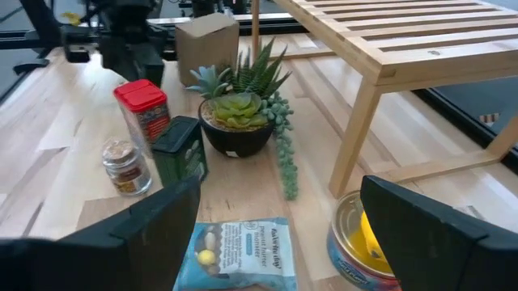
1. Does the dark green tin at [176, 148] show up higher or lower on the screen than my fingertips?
higher
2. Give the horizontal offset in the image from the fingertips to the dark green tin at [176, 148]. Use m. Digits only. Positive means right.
-0.088
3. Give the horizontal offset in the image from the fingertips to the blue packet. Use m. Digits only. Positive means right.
-0.028
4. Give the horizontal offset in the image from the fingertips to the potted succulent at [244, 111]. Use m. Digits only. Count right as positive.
-0.027
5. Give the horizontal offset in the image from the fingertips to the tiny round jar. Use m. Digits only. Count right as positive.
-0.153
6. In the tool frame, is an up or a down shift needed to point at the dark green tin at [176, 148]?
down
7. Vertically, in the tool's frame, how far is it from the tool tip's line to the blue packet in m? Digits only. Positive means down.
0.120
